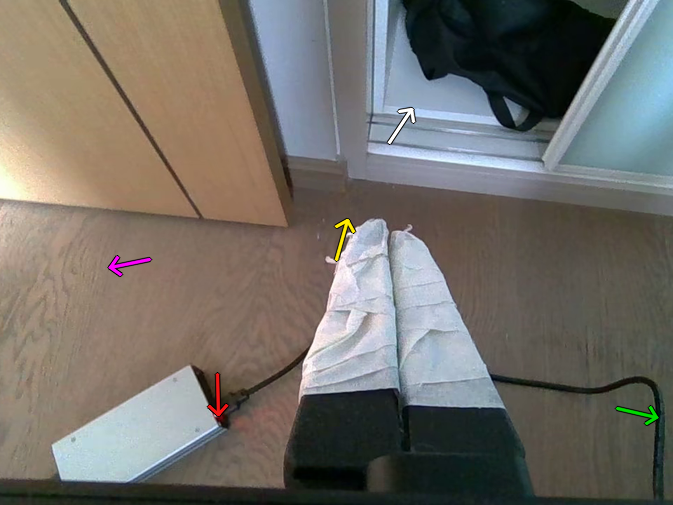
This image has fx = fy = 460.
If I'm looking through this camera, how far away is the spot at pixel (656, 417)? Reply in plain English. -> The camera is 65.4 cm from the spot at pixel (656, 417).
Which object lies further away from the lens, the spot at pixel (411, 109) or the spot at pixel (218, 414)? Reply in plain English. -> The spot at pixel (411, 109).
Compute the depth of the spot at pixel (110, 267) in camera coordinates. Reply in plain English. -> Roughly 80.2 cm.
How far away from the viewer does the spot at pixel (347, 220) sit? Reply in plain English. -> I'd say 81.8 cm.
